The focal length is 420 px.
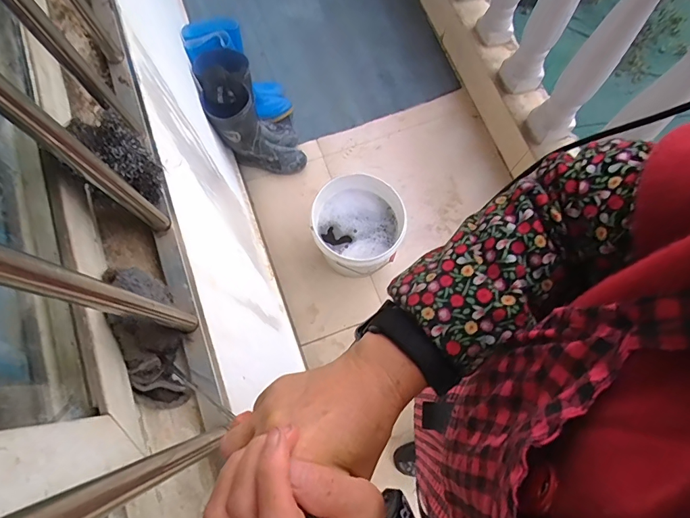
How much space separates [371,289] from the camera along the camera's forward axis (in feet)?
4.620

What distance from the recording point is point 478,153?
1.563m

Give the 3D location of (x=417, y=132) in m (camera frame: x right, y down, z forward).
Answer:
(0.271, -0.467, 1.573)

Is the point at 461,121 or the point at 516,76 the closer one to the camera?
the point at 516,76

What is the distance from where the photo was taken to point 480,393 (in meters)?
0.292

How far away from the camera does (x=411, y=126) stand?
157.5 cm

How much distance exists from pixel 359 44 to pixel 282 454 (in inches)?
71.38

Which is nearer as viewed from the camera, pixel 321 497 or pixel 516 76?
pixel 321 497

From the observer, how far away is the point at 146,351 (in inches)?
16.08

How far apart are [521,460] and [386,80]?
166.4cm

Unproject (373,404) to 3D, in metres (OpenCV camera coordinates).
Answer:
(0.018, 0.094, 0.275)

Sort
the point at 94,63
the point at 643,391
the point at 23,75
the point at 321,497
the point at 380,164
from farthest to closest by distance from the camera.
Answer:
the point at 380,164, the point at 94,63, the point at 23,75, the point at 321,497, the point at 643,391

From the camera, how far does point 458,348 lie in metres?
0.278

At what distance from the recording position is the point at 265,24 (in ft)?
6.135

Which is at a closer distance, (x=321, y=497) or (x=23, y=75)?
(x=321, y=497)

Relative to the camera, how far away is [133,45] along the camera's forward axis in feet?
1.947

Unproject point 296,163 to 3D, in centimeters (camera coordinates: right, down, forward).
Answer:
(-17.0, -33.2, 148.6)

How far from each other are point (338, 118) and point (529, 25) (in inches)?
27.04

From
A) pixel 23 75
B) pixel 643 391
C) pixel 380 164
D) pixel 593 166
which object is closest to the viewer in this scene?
pixel 643 391

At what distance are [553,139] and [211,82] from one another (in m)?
1.037

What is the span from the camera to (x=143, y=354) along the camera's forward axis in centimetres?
40.7

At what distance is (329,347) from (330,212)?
16.73 inches

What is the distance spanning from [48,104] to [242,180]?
39.69 inches
